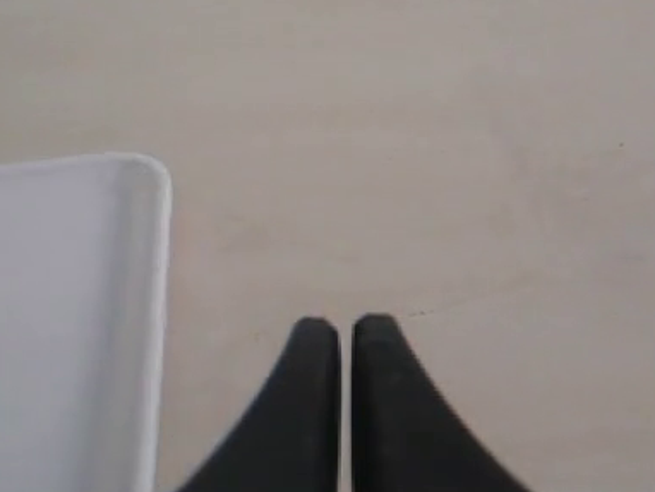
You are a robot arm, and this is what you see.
- Estimate how far point (396, 196) lies from point (230, 204) in the physical scene. (Unit: millimeters) Leave out the unit.
= 82
- How much distance separates the camera from point (177, 316), in millimeters? Leave out the unit.
= 363
- Tell me if point (69, 439) is beyond 760 mm from the camera.
= no
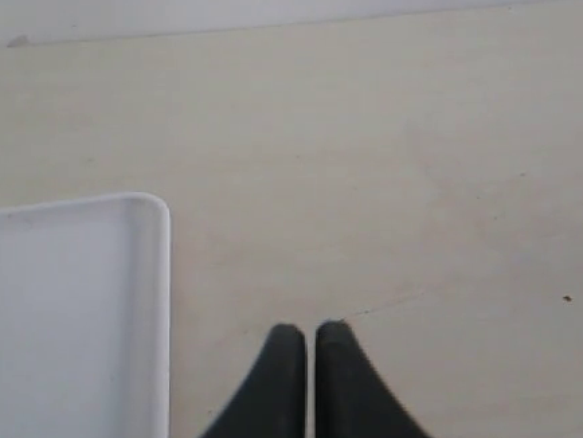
- Estimate how far point (184, 405) lies from point (183, 31) in the physical scene. (Unit: millimeters) Leave out the unit.
= 466
- How much distance separates the camera from point (40, 20), in millimeters? Leave out the unit.
= 667
- Tell me if point (531, 112) is beyond 1000 mm from the camera.
= no
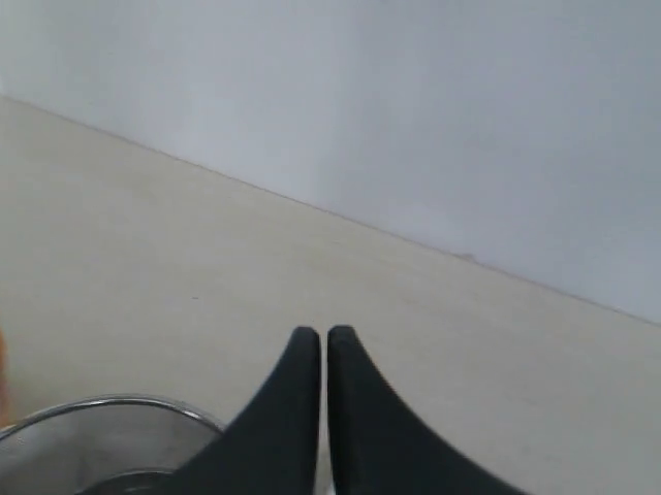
- Estimate how far point (214, 91) lies from point (66, 450) in the physical scene. (Unit: millimeters) Leave out the unit.
= 475
- How much distance separates the camera from point (214, 91), in millimeters? Leave out the unit.
= 667
- Tell me if point (315, 101) is beyond 1000 mm from the camera.
= no
